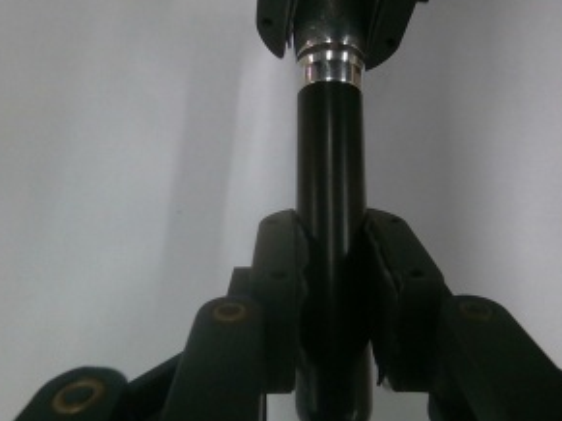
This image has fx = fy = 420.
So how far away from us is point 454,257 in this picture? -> It's about 6.3 inches away.
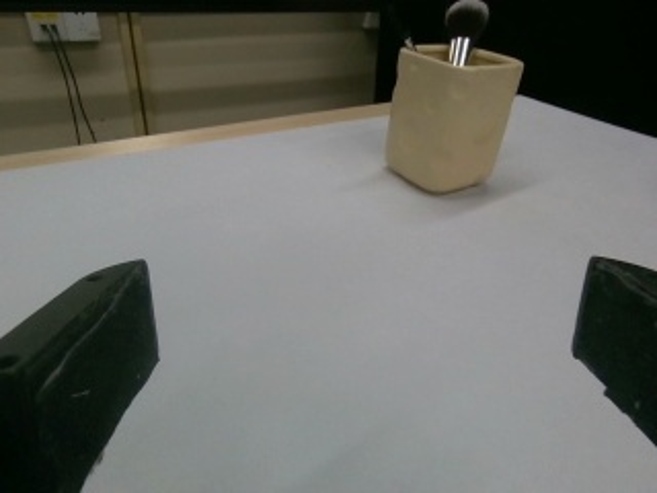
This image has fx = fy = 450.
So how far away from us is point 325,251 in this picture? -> It's about 12.2 inches away.
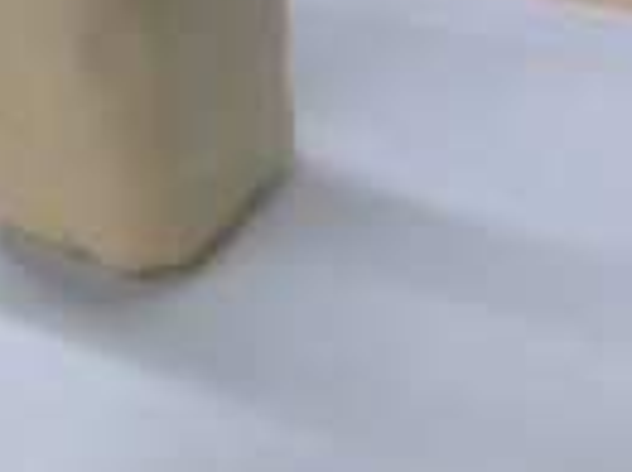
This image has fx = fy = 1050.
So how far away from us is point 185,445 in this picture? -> It's about 9.8 inches away.
